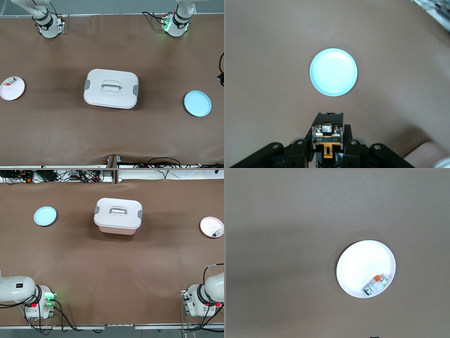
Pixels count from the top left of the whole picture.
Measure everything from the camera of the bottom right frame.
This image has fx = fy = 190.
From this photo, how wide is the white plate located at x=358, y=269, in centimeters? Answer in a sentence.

The real width of the white plate located at x=358, y=269 is roughly 18.7 cm.

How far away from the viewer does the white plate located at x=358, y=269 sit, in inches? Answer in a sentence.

Seen from the camera, the white plate located at x=358, y=269 lies at a depth of 23.1 in.

